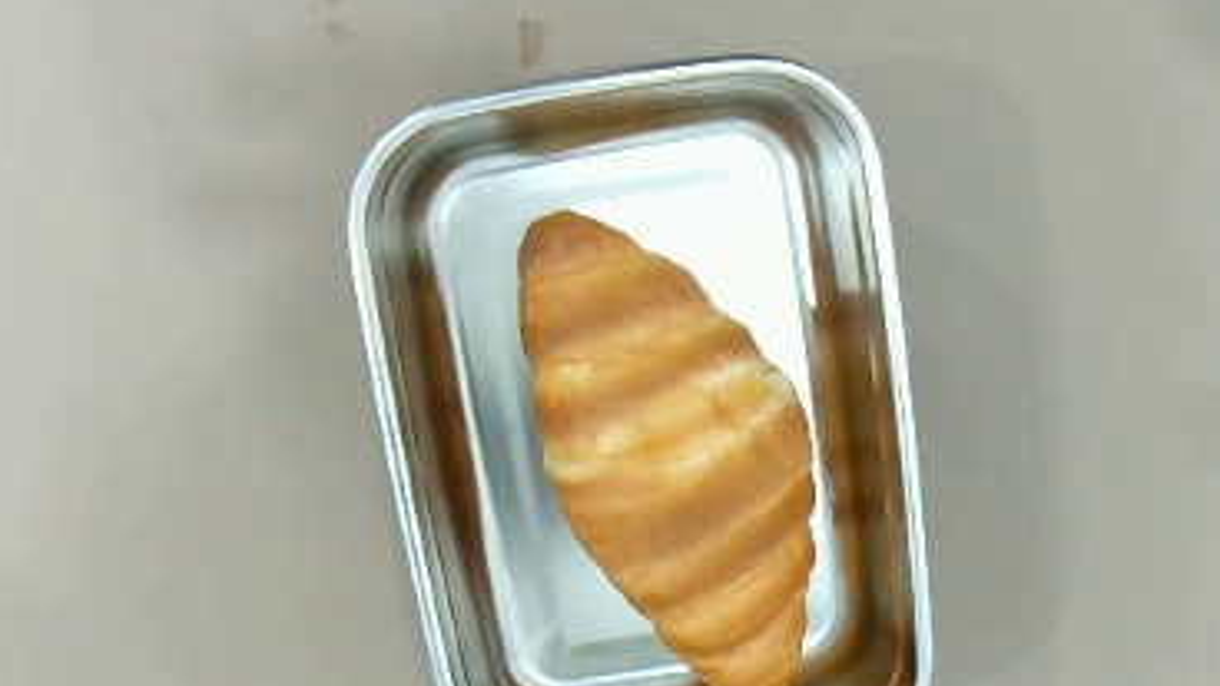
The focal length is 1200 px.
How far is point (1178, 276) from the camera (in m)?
0.33
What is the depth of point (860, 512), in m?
0.34
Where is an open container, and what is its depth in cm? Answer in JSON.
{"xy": [502, 571], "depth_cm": 35.0}
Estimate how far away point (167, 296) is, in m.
0.33
